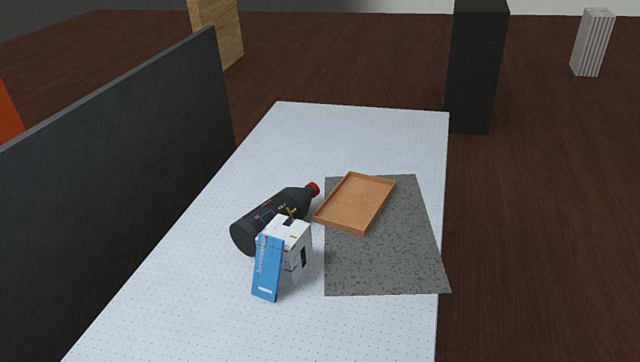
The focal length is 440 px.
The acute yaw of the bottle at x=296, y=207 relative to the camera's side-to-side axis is 50 deg.
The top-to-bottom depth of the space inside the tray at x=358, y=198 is 1.3 centimeters.
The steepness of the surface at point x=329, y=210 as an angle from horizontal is 0 deg.
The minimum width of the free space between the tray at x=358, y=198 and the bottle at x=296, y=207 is 0.9 centimeters.
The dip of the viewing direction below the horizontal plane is 34 deg.
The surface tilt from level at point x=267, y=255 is 65 deg.
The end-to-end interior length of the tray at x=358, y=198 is 17.0 centimeters.
